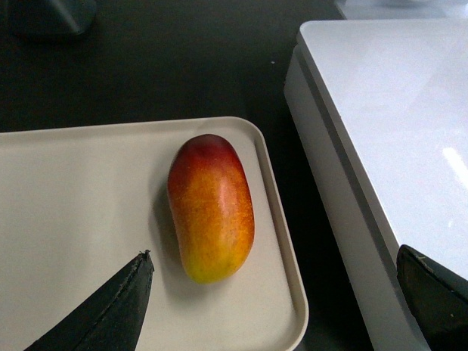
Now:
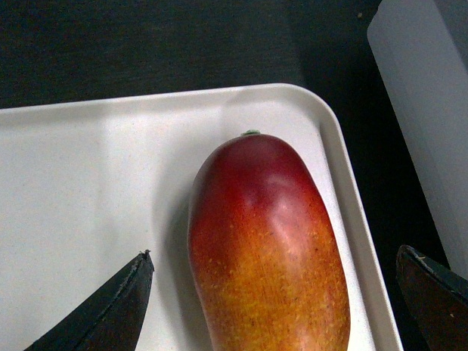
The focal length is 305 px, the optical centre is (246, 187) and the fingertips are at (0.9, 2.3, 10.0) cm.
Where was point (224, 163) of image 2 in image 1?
[188, 145]
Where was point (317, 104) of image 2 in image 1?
[252, 128]
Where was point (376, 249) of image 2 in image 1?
[282, 205]
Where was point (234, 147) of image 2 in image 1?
[195, 138]
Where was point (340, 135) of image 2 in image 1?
[264, 144]
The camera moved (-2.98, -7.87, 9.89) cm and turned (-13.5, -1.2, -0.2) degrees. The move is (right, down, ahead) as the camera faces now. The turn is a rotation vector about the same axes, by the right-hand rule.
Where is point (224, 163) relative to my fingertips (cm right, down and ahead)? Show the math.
Match in image 1: (188, 145)
Lens distortion: small
Without the rotation = (188, 145) rotated by (13.5, 1.2, 0.2) degrees = (191, 68)
Disparity in y = 68 − 163 = -95 px
Pixels from centre = 68 − 187 = -119 px
Depth = (focal length × move down − pixels from centre × move ahead) / disparity = (305 × (-7.87) − (-119) × 9.89) / (-95) = (-2400.35 − (-1176.91)) / (-95) = -1223.44 / (-95) = 12.9 cm
Right of the camera = (x − centre x) × depth / focal length = (224 − 246) × 12.9 / 305 = -0.9 cm
Down from the camera = (y − centre y) × depth / focal length = (163 − 187) × 12.9 / 305 = -1.0 cm
From the fingertips = (right, down, depth) − fingertips = (-0.9, -1.0, 12.9) − (0.9, 2.3, 10.0) = (-1.8, -3.3, 2.9) cm
Between the fingers? no
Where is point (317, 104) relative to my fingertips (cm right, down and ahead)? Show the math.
Match in image 1: (252, 128)
Lens distortion: small
Without the rotation = (252, 128) rotated by (13.5, 1.2, 0.2) degrees = (260, 48)
Disparity in x = 260 − 317 = -57 px
Pixels from centre = 260 − 246 = 14 px
Depth = (focal length × move right − pixels from centre × move ahead) / disparity = (305 × (-2.98) − 14 × 9.89) / (-57) = (-908.9 − 138.46) / (-57) = -1047.36 / (-57) = 18.4 cm
Right of the camera = (x − centre x) × depth / focal length = (317 − 246) × 18.4 / 305 = 4.3 cm
Down from the camera = (y − centre y) × depth / focal length = (104 − 187) × 18.4 / 305 = -5.0 cm
From the fingertips = (right, down, depth) − fingertips = (4.3, -5.0, 18.4) − (0.9, 2.3, 10.0) = (3.4, -7.3, 8.4) cm
Between the fingers? no
